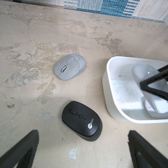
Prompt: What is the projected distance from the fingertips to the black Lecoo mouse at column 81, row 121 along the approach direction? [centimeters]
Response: Roughly 7.9 cm.

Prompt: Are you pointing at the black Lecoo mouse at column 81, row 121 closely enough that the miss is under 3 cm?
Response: No.

